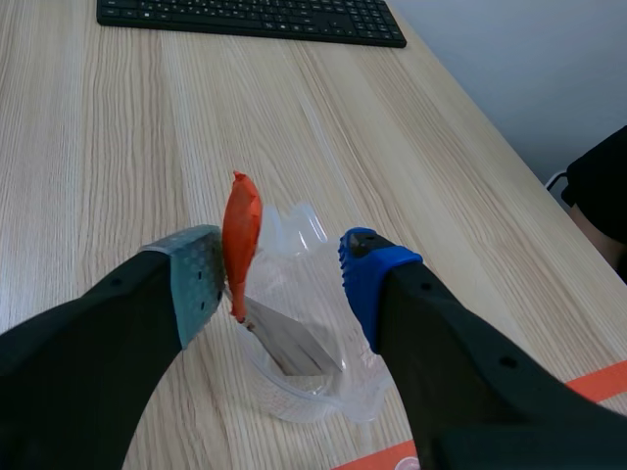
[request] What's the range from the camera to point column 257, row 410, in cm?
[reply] Looks like 24.3 centimeters.
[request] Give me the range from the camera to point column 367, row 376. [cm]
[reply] 27.1 centimeters from the camera.
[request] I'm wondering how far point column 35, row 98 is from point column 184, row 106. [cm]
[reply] Looks like 13.6 centimeters.
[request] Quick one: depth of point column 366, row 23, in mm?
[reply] Roughly 578 millimeters.
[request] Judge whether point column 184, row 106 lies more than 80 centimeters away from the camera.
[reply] nope
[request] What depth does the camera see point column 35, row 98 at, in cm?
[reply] It's about 36.2 centimeters away.
